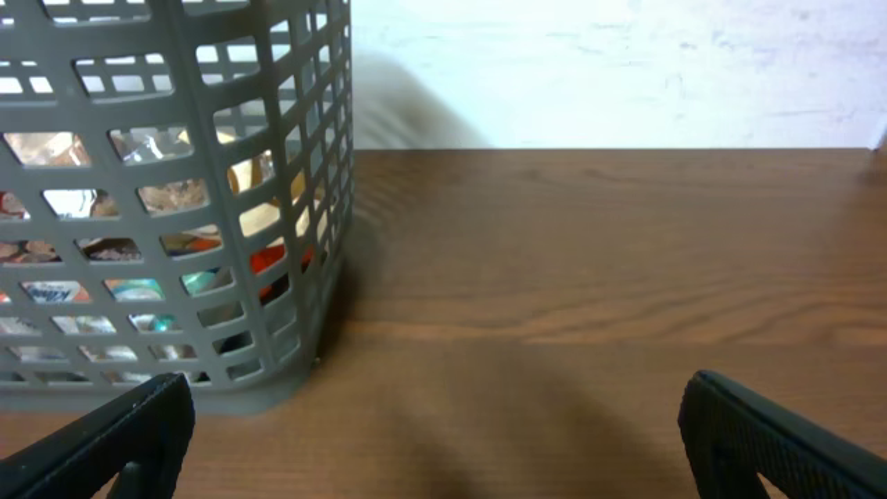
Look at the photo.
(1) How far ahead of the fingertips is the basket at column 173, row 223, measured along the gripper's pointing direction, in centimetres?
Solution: approximately 9.4 centimetres
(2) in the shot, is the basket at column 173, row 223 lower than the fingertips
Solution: no
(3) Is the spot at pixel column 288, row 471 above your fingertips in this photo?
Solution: no
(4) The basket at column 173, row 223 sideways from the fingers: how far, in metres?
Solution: 0.107 metres left
